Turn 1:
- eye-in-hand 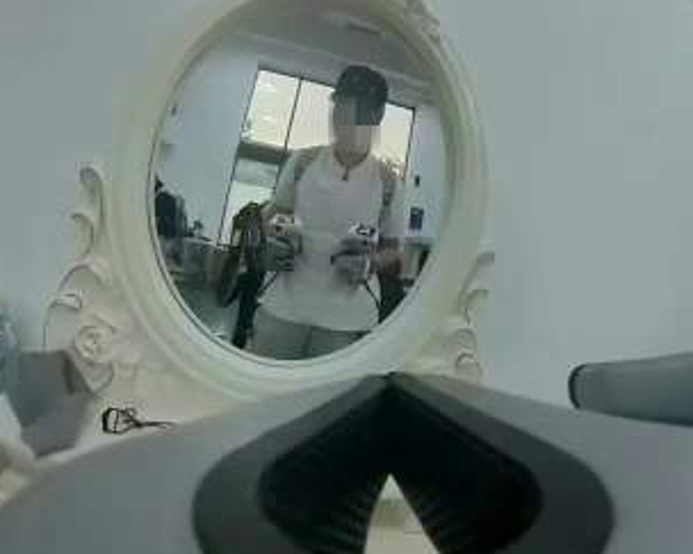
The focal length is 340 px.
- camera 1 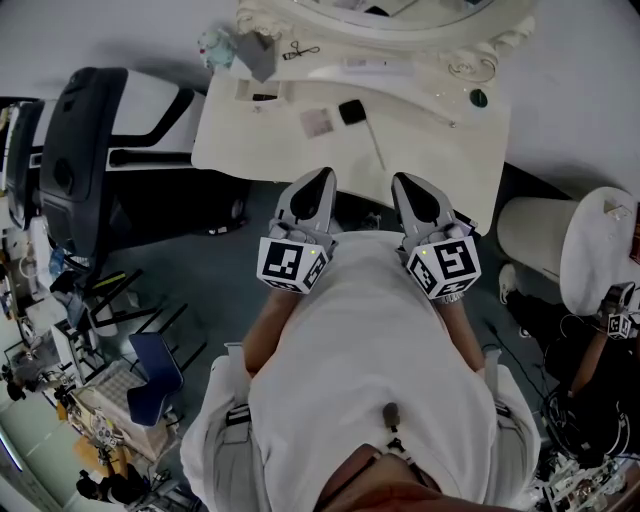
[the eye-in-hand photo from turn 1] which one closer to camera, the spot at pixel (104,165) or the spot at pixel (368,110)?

The spot at pixel (104,165)

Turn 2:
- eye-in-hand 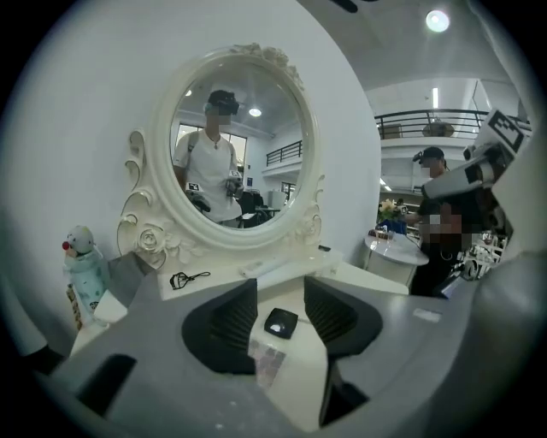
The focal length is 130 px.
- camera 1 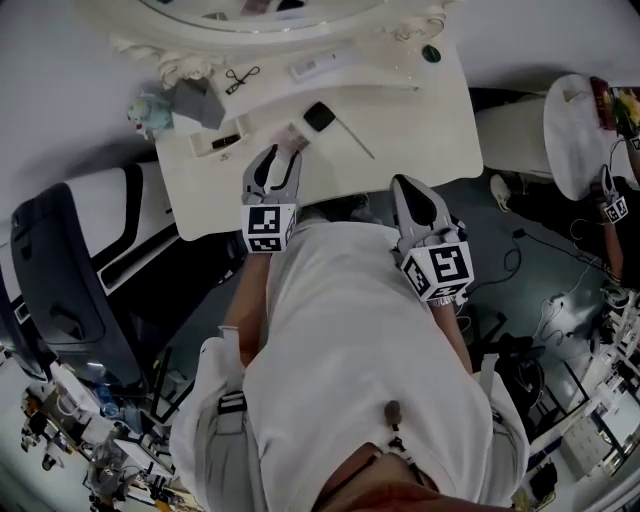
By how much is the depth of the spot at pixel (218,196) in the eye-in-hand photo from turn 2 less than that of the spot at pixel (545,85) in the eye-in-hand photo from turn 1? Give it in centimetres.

18.6 cm

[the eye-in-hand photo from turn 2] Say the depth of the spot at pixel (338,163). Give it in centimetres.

60.1 cm

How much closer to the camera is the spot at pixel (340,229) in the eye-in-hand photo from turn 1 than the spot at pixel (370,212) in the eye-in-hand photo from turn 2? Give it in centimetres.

65.1 cm

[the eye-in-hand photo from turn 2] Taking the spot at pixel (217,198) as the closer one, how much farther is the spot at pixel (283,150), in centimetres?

9.8 cm

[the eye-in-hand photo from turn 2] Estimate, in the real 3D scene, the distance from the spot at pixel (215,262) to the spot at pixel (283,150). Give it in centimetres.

41.6 cm

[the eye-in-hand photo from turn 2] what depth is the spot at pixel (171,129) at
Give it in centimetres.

21.7 cm

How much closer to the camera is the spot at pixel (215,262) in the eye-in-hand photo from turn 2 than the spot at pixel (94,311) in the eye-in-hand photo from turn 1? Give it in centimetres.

11.4 cm

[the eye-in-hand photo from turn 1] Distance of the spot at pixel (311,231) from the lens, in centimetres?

51.3 cm

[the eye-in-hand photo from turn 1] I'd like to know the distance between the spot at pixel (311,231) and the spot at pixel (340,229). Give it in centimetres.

4.5 cm

